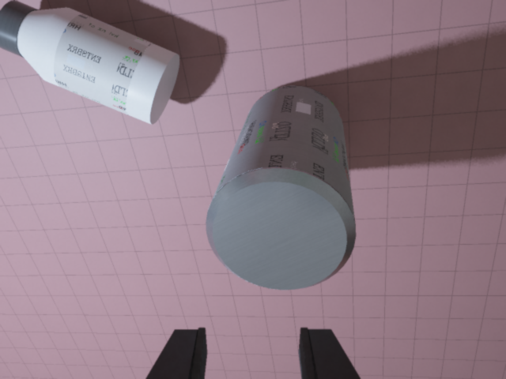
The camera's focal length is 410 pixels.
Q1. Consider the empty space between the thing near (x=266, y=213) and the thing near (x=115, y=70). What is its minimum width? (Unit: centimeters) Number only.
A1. 5.3

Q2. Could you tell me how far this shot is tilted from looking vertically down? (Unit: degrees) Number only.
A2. 32

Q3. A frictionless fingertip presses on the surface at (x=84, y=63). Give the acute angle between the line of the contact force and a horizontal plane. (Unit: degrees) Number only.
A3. 76

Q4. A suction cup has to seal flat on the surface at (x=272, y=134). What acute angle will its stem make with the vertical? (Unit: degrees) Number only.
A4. 90

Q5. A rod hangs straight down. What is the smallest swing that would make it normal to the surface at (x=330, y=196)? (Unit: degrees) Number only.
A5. 44

